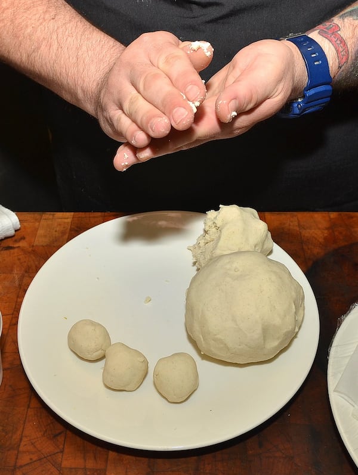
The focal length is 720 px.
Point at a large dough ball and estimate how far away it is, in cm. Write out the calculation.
Location: (243, 307)
Edge pixels: (185, 317), (303, 296)
Size in the image = sqrt((303 - 185)**2 + (317 - 296)**2) = 120 px
Actual size ~ 9.7 cm
Distance from the camera = focal length * actual size / size in the image = 720 * 9.7 / 120 = 58.2 cm
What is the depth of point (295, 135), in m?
0.76
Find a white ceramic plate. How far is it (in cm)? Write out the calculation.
Location: (149, 328)
Edge pixels: (34, 278), (280, 407)
Size in the image = sqrt((280 - 34)**2 + (407 - 278)**2) = 278 px
Actual size ~ 23.2 cm
Distance from the camera = focal length * actual size / size in the image = 720 * 23.2 / 278 = 60.1 cm
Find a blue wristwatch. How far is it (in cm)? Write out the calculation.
Location: (314, 76)
Edge pixels: (307, 113), (311, 38)
Size in the image = sqrt((311 - 307)**2 + (113 - 38)**2) = 75 px
Actual size ~ 7.0 cm
Distance from the camera = focal length * actual size / size in the image = 720 * 7.0 / 75 = 67.2 cm
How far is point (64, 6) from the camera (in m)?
0.74
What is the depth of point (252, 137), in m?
0.76
